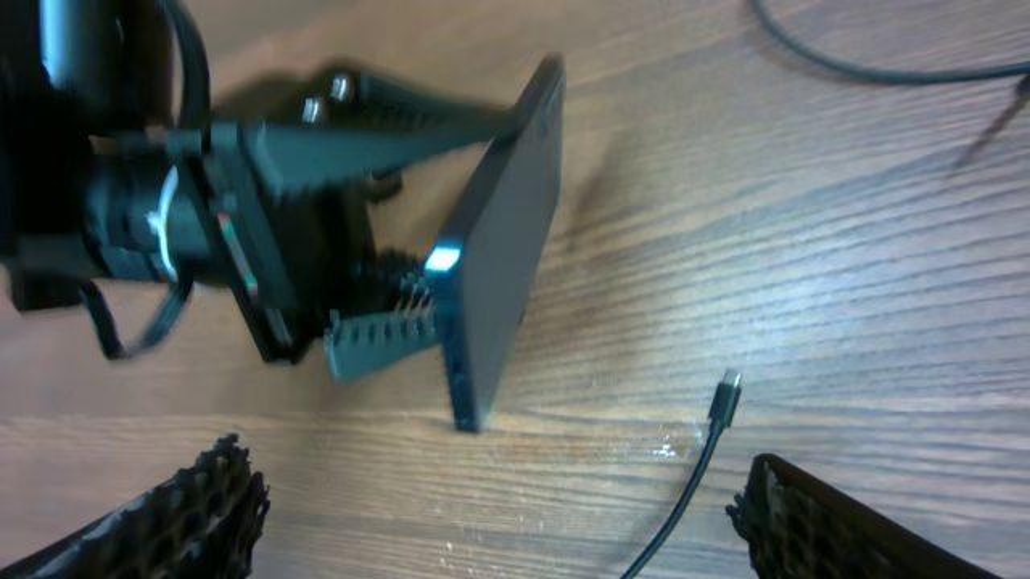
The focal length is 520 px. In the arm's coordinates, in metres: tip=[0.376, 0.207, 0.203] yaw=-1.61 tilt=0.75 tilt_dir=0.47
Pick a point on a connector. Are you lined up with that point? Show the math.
Connector: pixel (728, 391)
Going straight down, the gripper lands at: (671, 427)
Gap right in the image ≈ 0.030 m
Gap up in the image ≈ 0.019 m
Image right, in the arm's axes = (cos(yaw), sin(yaw)) = (cos(-1.61), sin(-1.61)) = (-0.039, -0.999)
Image up, in the arm's axes = (-sin(yaw), cos(yaw)) = (0.999, -0.039)
Move = gap right × image right + gap up × image up = 0.030 × (-0.039, -0.999) + 0.019 × (0.999, -0.039) = (0.018, -0.031) m
Goal = tip + move = (0.376, 0.207) + (0.018, -0.031) = (0.394, 0.176) m
Length of the move = √(0.018² + (-0.031)²) = 0.036 m
Lined up (within 0.02 m)? 0.036 ≥ 0.02, so no
